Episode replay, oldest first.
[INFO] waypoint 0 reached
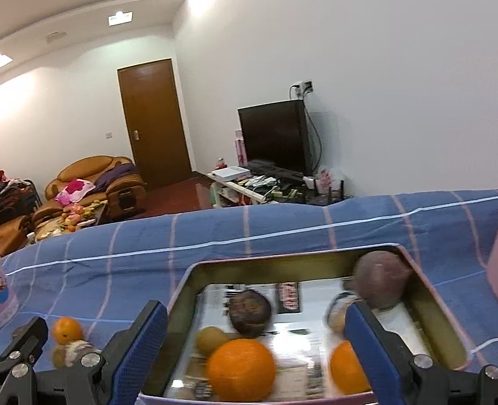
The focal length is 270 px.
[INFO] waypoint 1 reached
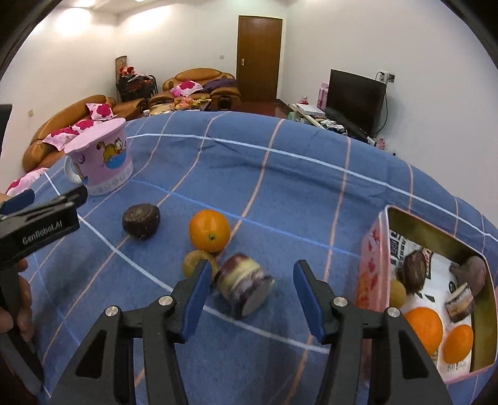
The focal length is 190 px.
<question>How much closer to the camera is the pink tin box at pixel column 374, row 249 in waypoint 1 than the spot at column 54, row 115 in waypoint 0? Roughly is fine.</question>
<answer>317 cm</answer>
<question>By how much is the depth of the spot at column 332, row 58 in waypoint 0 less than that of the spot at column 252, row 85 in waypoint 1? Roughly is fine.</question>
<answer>213 cm</answer>
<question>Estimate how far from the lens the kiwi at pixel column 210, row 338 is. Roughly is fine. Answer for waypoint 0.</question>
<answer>19 cm</answer>
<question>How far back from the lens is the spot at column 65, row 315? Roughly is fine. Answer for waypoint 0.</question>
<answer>26 cm</answer>
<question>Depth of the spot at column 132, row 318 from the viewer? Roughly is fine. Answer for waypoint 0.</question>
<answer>25 cm</answer>
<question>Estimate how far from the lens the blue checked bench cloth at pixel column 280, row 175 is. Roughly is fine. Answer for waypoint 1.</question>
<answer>21 cm</answer>
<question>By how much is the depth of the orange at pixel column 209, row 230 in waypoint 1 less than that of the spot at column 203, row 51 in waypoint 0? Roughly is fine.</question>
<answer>277 cm</answer>
